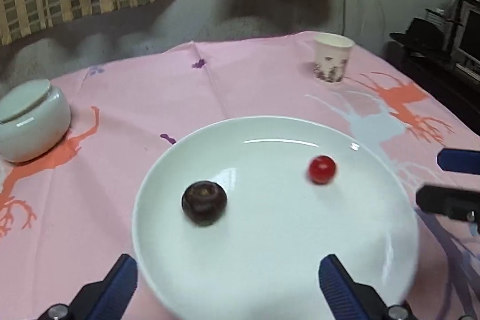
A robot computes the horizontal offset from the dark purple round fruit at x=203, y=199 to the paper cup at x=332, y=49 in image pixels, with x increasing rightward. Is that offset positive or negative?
positive

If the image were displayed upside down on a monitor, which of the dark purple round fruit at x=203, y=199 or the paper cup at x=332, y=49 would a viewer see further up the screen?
the dark purple round fruit

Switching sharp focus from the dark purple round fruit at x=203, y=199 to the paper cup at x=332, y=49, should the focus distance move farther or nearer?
farther

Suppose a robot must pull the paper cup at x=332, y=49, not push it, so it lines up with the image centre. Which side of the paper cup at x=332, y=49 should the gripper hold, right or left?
left

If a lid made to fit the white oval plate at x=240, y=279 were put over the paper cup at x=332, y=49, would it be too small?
no

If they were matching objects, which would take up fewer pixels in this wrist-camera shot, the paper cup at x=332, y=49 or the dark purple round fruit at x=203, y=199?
the paper cup

